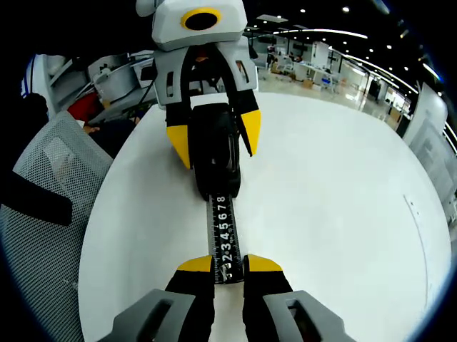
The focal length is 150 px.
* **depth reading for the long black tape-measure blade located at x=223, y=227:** 133mm
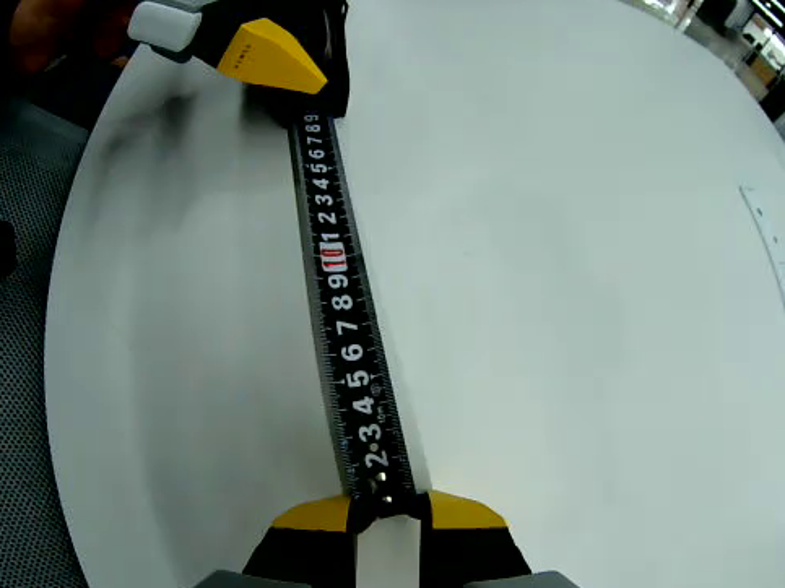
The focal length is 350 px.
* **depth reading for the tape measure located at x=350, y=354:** 120mm
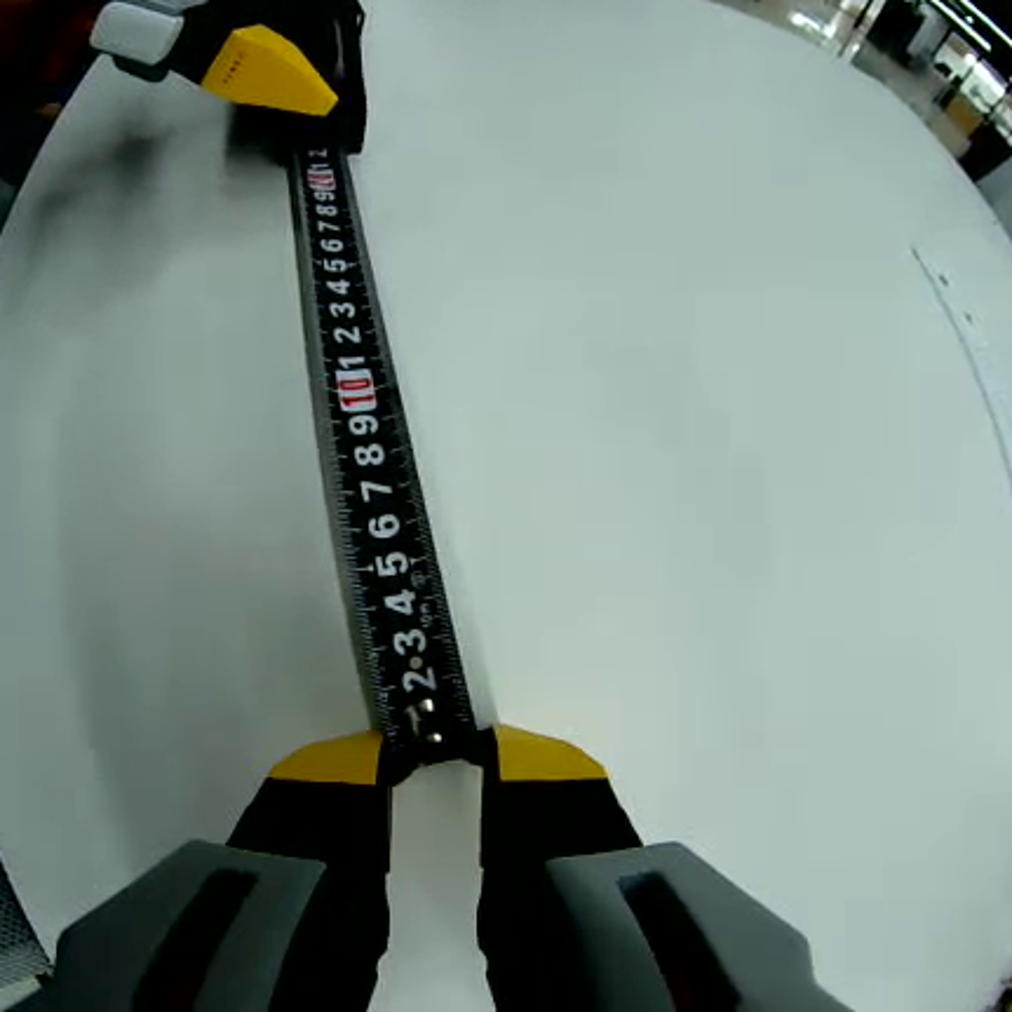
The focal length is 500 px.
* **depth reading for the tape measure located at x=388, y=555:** 118mm
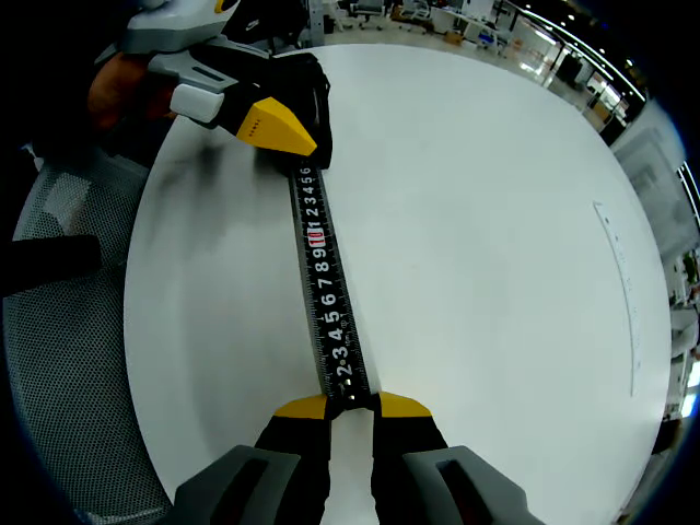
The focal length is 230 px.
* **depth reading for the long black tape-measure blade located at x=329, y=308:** 120mm
